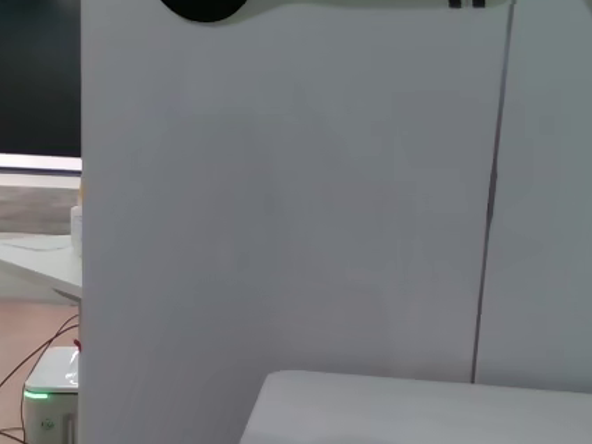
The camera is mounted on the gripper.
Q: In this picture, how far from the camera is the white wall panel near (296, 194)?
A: about 79.8 centimetres
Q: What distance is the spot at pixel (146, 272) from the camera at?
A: about 82.4 centimetres
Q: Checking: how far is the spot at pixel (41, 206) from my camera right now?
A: about 383.6 centimetres
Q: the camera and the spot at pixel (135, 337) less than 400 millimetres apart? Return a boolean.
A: false
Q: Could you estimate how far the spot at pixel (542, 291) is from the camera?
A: about 79.0 centimetres
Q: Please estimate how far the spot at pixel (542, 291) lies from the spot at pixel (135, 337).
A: about 39.5 centimetres
